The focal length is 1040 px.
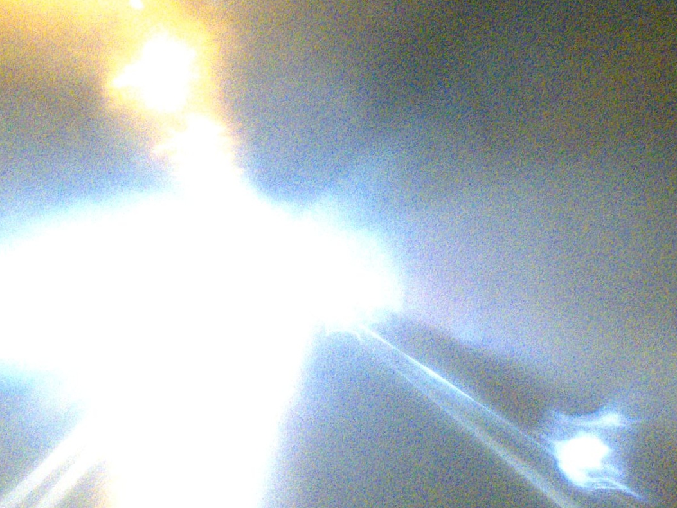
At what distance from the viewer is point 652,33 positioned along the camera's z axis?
959 cm

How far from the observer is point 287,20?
1608 centimetres

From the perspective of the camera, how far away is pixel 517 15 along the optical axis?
13322mm

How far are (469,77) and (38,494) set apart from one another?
11.5m

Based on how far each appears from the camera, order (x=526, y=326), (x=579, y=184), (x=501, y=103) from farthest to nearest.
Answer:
(x=501, y=103) > (x=526, y=326) > (x=579, y=184)

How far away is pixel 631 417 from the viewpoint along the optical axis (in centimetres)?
956

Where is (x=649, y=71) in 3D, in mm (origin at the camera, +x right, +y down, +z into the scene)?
(2924, -1632, 9891)

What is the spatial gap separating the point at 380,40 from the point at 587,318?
6.96 metres

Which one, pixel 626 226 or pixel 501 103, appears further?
pixel 501 103

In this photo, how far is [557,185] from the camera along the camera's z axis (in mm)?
13095

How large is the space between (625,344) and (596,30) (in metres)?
3.12

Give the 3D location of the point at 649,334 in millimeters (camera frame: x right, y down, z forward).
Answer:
(2961, 727, 10039)

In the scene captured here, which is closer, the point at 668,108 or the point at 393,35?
the point at 668,108

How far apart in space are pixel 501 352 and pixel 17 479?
31.0 ft

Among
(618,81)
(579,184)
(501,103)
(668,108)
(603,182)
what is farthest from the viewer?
(501,103)

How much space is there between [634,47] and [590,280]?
2.83m

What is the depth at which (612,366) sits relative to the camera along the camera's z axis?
1059 centimetres

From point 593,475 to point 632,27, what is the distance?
4.72m

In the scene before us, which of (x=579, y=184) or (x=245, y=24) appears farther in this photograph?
(x=245, y=24)

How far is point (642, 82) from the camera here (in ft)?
33.5

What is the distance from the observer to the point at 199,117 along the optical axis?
85.0 ft

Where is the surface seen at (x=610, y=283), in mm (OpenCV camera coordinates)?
(2858, 295, 11044)

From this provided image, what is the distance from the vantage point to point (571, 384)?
1168cm
